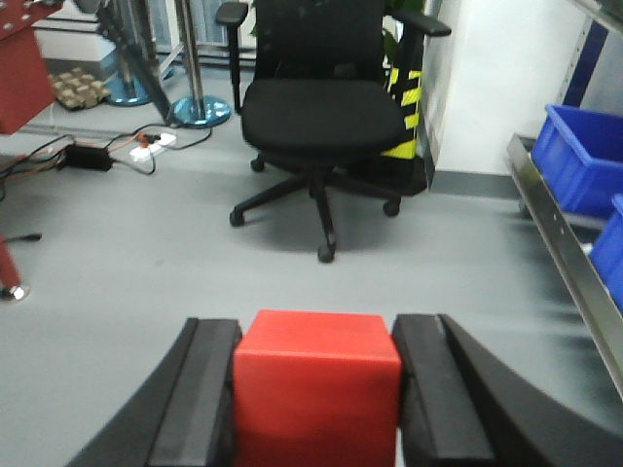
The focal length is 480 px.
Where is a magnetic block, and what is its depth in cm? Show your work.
Position in the image: (316, 375)
Edge pixels: (235, 388), (398, 388)
Size in pixels = 398 − 235 = 163 px
Physical size ≈ 3.3 cm
Depth = focal length × physical size / size in pixels = 480 × 3.3 / 163 = 9.7 cm
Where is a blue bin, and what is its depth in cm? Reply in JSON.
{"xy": [578, 146], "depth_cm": 122.2}
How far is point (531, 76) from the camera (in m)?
1.59
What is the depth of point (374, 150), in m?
1.39
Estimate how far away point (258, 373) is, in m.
0.10
